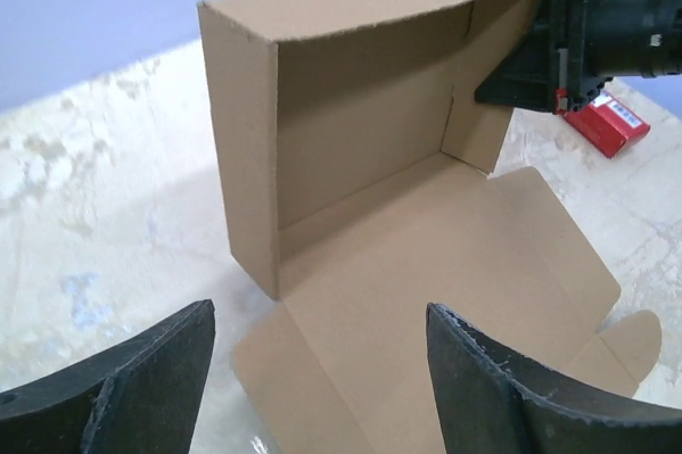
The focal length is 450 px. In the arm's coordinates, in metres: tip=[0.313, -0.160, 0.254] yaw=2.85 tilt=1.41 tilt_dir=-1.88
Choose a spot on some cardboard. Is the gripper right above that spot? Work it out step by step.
Cardboard: pixel (356, 145)
Where the gripper would land: (304, 416)
Gap right in the picture ≈ 0.033 m
Gap up in the picture ≈ 0.198 m
Picture right, in the arm's axes = (cos(yaw), sin(yaw)) = (cos(2.85), sin(2.85)) = (-0.958, 0.287)
Picture up, in the arm's axes = (-sin(yaw), cos(yaw)) = (-0.287, -0.958)
Move = gap right × picture right + gap up × picture up = 0.033 × (-0.958, 0.287) + 0.198 × (-0.287, -0.958) = (-0.088, -0.180) m
Target = tip + move = (0.313, -0.160) + (-0.088, -0.180) = (0.225, -0.340) m
Distance to move = √((-0.088)² + (-0.180)²) = 0.200 m
Lined up (within 0.02 m)? 0.200 ≥ 0.02, so no
